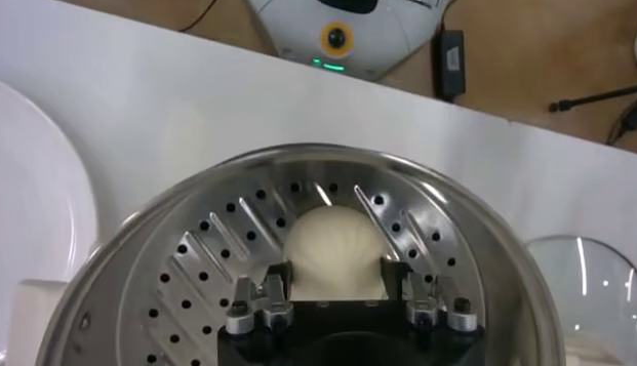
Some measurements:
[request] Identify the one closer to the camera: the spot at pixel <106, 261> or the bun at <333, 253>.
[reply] the spot at pixel <106, 261>
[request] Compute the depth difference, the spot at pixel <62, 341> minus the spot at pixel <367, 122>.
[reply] -22.4 centimeters
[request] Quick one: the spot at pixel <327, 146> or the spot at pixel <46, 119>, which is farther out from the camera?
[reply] the spot at pixel <46, 119>
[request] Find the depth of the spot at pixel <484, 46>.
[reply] 116.1 centimeters
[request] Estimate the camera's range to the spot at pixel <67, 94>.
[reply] 35.8 centimeters
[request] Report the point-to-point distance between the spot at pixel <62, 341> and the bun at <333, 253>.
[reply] 15.6 centimeters
